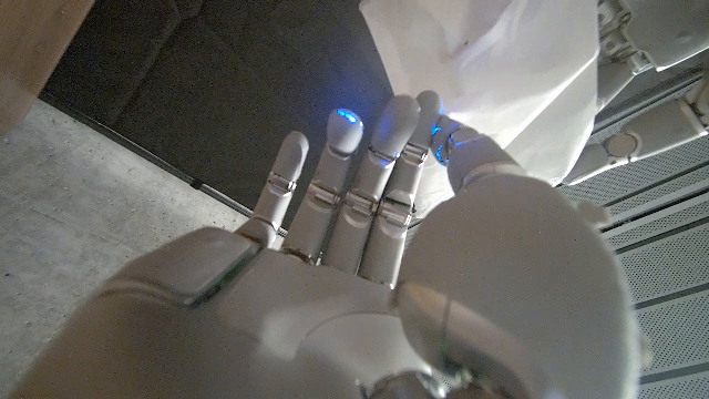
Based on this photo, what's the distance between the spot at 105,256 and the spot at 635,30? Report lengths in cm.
roughly 86.2 cm

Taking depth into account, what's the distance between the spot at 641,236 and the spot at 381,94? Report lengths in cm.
roughly 129.4 cm

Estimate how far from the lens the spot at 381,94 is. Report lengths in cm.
roughly 57.7 cm

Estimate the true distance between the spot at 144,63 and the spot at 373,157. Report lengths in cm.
roughly 63.7 cm

